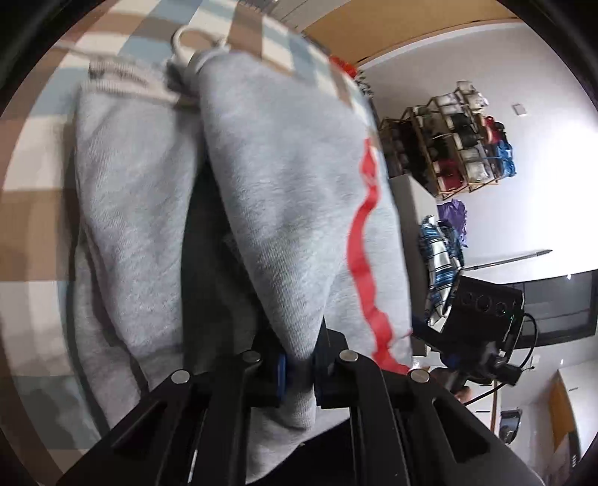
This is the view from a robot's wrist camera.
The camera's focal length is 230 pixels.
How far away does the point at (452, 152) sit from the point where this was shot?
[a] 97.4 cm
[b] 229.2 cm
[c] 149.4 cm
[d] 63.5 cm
[a]
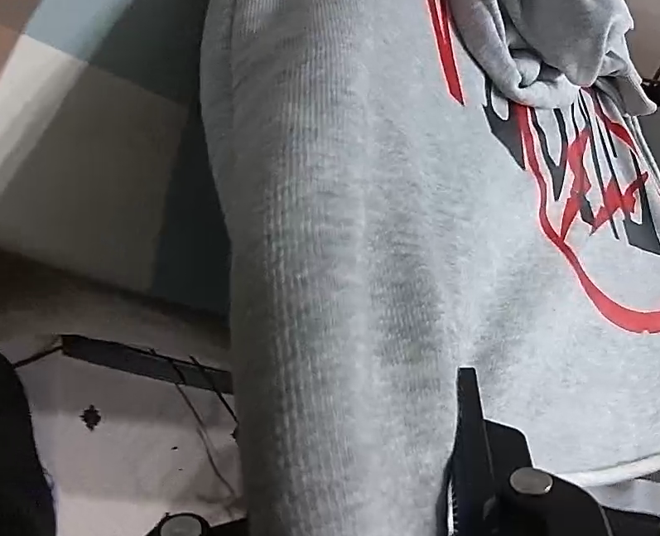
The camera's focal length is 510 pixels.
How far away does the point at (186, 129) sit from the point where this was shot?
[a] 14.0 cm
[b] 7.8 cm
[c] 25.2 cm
[a]
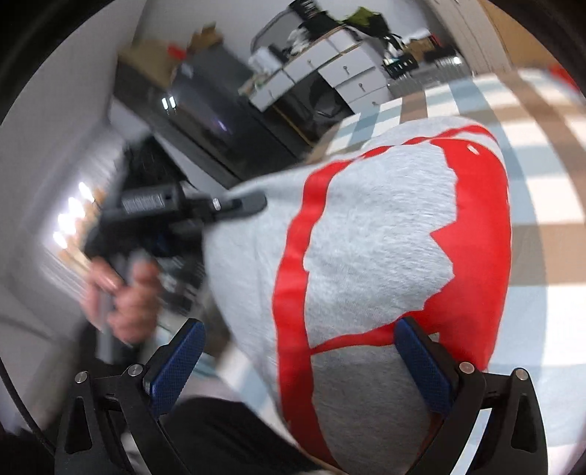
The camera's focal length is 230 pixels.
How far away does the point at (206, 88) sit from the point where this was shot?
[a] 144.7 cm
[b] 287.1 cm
[a]
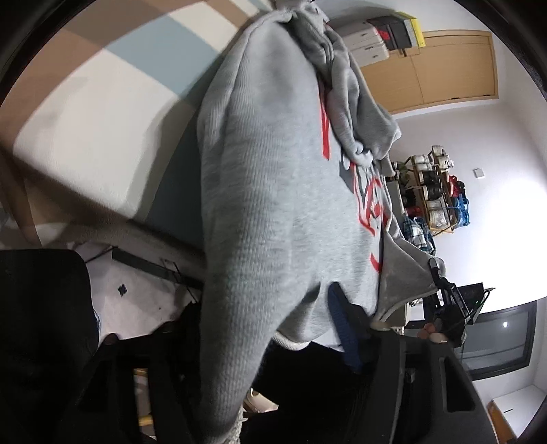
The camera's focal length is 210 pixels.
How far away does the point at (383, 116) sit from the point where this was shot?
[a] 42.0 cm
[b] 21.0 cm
[b]
